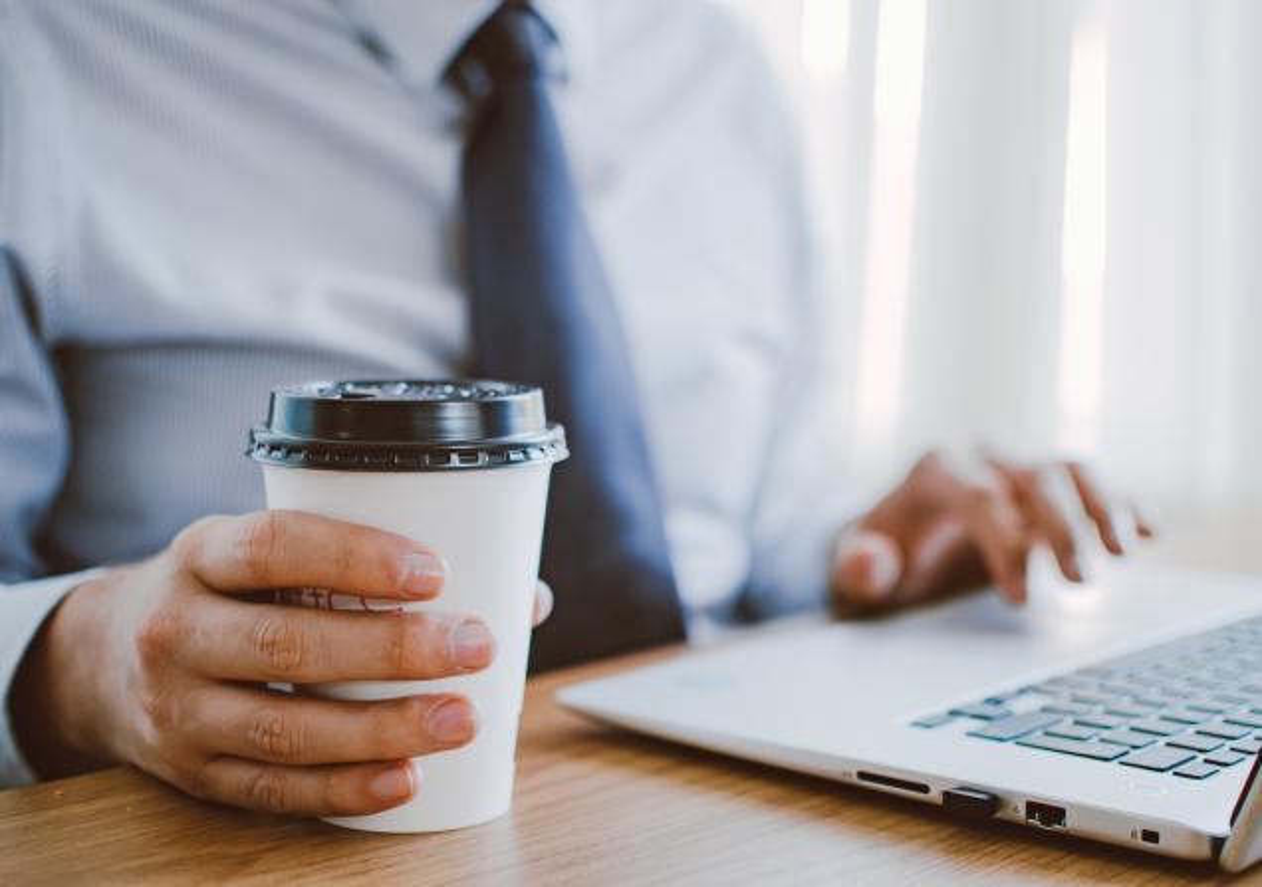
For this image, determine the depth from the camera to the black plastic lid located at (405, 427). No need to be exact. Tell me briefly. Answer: 22 in from the camera.
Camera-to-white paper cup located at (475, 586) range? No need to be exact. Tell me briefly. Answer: Depth: 22 in.
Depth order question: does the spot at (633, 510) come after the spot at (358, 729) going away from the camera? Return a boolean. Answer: True
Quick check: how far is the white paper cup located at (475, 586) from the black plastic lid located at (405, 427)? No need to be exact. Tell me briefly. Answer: Just about 2 in.
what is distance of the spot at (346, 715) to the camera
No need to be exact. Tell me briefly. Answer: Around 23 in.
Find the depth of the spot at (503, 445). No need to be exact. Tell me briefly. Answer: Its depth is about 22 in.
